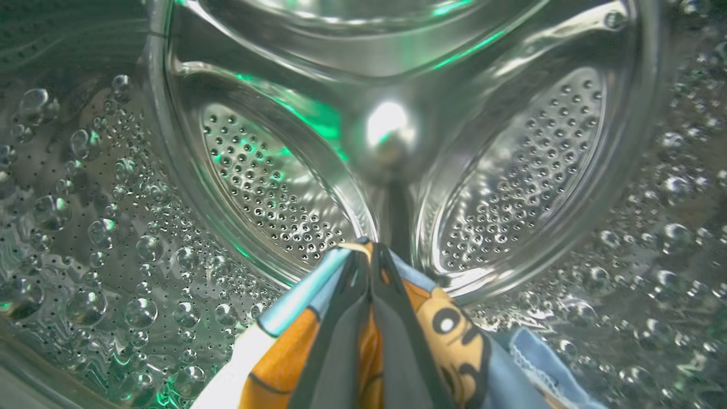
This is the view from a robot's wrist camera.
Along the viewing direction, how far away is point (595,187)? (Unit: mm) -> That's 270 mm.
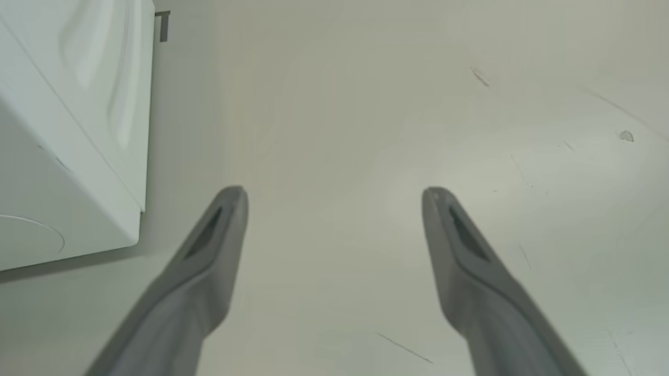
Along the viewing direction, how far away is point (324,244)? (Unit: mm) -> That's 507 mm.
